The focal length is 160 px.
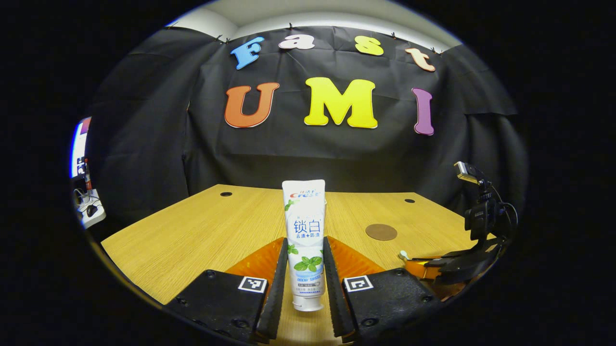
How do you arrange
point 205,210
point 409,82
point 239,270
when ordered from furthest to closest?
point 409,82 → point 205,210 → point 239,270

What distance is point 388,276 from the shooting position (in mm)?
61

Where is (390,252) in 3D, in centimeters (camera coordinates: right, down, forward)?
(18.3, 18.6, 26.1)

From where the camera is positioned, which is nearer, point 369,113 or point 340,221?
point 340,221

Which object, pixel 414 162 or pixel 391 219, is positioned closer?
pixel 391 219

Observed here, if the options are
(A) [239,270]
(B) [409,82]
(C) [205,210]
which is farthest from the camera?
(B) [409,82]

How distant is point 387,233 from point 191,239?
0.485m

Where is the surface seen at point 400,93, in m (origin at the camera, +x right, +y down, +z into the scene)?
(0.485, -0.486, 0.571)

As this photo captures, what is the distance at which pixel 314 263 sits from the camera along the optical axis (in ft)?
0.370

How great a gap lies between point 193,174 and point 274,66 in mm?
819

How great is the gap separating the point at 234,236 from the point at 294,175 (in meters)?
0.444

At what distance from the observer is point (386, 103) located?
1.950ft

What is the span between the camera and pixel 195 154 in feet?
2.238

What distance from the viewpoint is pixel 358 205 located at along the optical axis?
1.795ft

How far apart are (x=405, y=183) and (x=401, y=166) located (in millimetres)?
108

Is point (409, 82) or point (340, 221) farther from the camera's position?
point (409, 82)

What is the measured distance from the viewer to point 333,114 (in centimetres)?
63.0

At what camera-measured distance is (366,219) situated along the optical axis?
1.421ft

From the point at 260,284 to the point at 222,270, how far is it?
211mm

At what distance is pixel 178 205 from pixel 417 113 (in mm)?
1149

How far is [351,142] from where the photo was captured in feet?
2.127

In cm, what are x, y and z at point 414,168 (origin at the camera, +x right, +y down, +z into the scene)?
(56.4, -5.0, 65.4)

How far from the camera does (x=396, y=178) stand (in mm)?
684
